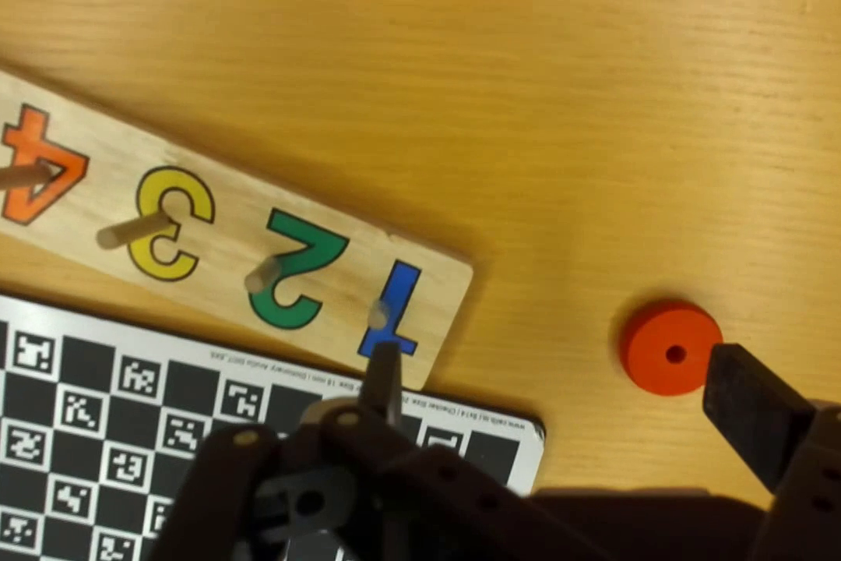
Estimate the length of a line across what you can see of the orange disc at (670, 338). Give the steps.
Real size ≈ 3.7 cm
Edge pixels: (648, 390), (686, 302)
Size in the image = √((686 - 648)² + (390 - 302)²) = 96 px
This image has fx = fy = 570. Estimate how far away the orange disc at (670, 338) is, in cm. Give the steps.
Distance from the camera = focal length · real size / size in the image = 570 · 3.7 / 96 = 22.0 cm
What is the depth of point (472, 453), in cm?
23.0
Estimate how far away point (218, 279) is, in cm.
20.5
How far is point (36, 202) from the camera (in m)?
0.198
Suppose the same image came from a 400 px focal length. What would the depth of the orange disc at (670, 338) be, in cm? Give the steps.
Distance from the camera = focal length · real size / size in the image = 400 · 3.7 / 96 = 15.4 cm
